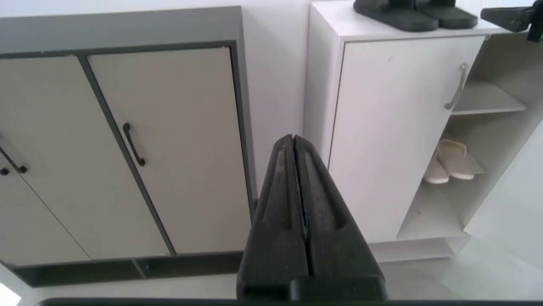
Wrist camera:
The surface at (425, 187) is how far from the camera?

108.0 centimetres.

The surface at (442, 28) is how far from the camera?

53.4 centimetres.

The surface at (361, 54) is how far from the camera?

52.5 centimetres.

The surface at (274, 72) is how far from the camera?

84.7 centimetres.

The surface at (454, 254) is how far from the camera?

103.4 centimetres.

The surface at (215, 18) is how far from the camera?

64.3 centimetres.

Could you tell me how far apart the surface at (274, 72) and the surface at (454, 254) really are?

93.8 centimetres.

